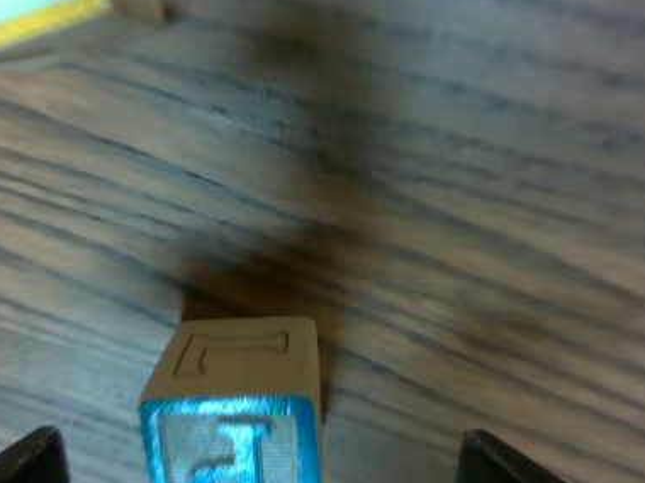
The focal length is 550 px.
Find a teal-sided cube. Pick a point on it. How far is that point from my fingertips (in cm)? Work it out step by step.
Where the fingertips would meet: pixel (257, 458), depth ≈ 9.5 cm
Teal-sided cube: pixel (231, 395), depth ≈ 8.7 cm
Forward = object depth − fingertip depth = 8.7 − 9.5 = -0.8 cm
Right of the fingertips ≈ -0.4 cm
Down from the fingertips ≈ -1.3 cm
Total distance = √(forward² + right² + down²) = √((-0.8)² + (-0.4)² + (-1.3)²) = 1.6 cm
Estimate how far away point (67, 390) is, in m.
0.126
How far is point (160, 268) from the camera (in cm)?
11.4
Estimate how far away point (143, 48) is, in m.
0.101
